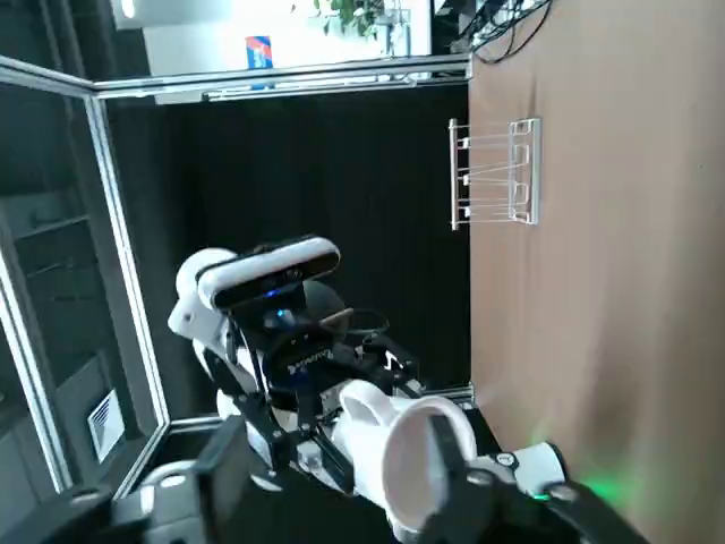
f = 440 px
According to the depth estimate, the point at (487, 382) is 4.8 feet from the camera.
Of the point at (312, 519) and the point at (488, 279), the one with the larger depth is the point at (488, 279).
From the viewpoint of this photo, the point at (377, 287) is 5.1 feet away.
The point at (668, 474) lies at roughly 2.1 feet from the camera.
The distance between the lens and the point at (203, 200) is 4.7 feet.
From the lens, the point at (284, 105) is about 4.6 feet away.
